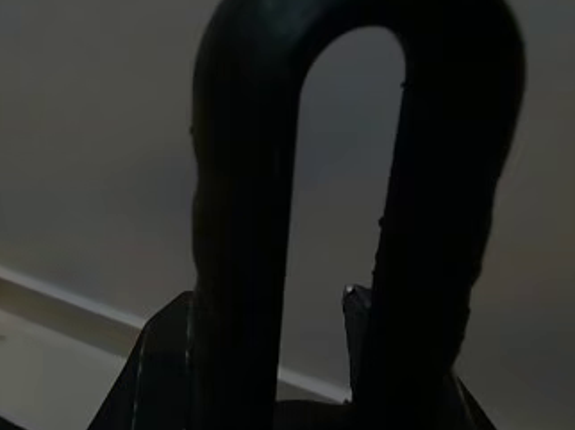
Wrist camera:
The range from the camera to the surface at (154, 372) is 3.1 inches.
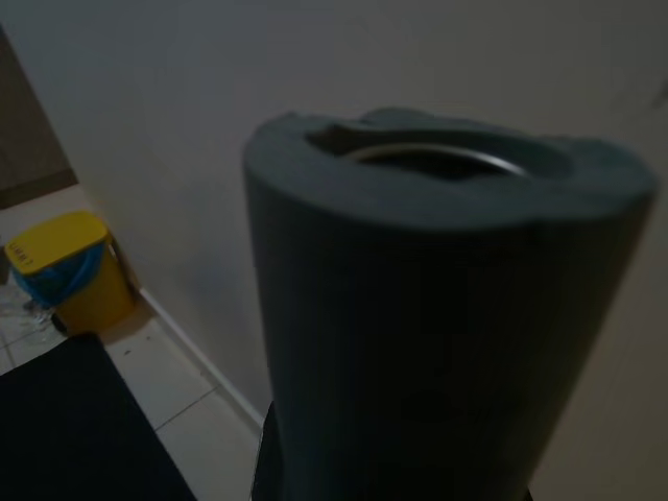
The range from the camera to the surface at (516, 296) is 3.2 inches.
